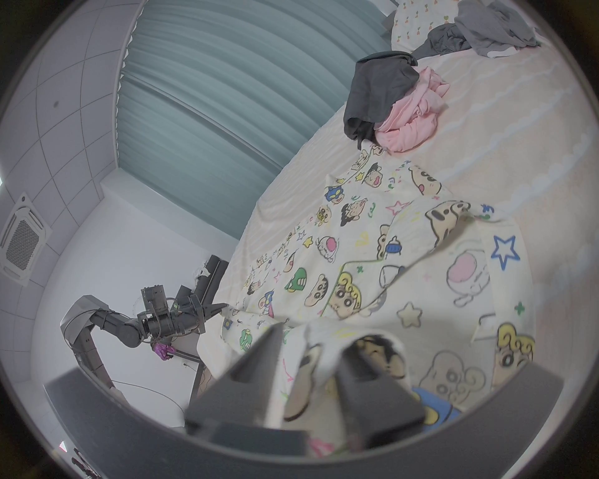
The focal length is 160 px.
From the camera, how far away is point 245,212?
2.18 m

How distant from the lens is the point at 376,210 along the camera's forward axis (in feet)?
0.65

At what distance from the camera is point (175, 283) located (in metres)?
1.93

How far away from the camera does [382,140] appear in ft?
0.79

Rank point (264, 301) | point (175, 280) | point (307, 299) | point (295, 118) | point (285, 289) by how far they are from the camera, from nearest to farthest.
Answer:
1. point (307, 299)
2. point (285, 289)
3. point (264, 301)
4. point (295, 118)
5. point (175, 280)

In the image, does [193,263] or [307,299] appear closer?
[307,299]

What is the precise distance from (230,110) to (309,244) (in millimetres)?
1632

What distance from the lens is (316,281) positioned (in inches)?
9.59

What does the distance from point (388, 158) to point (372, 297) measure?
0.21 meters

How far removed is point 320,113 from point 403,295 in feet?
5.00

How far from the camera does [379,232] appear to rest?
17.9 cm

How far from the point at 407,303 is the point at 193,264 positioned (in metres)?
2.67

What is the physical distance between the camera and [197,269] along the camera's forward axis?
7.127ft

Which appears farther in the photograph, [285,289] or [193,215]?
[193,215]

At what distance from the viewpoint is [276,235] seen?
20.85 inches

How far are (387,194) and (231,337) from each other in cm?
42.8

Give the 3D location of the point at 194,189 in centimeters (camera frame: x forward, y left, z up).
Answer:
(192.4, 143.2, 68.9)

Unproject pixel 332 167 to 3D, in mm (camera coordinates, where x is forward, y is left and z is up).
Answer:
(435, -95, 206)

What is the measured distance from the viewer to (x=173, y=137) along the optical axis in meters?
1.36

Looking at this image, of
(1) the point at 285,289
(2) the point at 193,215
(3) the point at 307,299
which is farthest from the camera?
(2) the point at 193,215

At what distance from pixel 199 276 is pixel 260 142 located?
2005mm

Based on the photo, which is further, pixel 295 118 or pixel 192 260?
pixel 192 260

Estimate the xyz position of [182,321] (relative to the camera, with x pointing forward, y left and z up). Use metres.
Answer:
(0.307, 0.278, -0.194)
